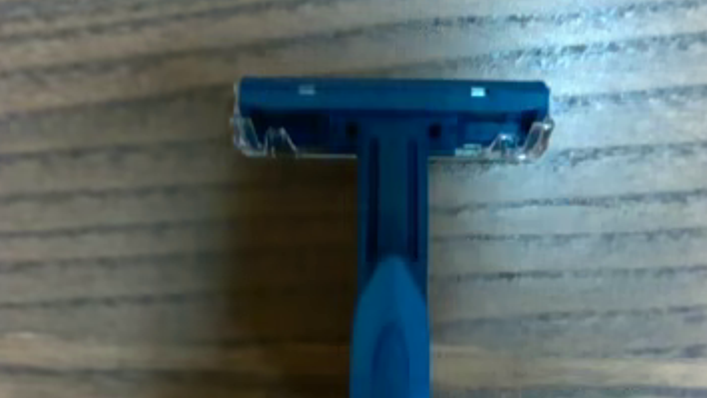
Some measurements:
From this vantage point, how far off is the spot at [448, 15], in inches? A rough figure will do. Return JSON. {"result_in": 4}
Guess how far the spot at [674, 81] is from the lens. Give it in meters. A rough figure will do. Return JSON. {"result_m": 0.09}
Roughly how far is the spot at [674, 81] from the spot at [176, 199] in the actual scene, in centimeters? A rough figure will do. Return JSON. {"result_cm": 7}
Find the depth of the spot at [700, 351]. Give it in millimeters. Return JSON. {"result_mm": 94}
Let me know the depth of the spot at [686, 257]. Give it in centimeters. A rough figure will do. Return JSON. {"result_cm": 9}
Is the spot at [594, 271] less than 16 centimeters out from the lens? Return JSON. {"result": true}
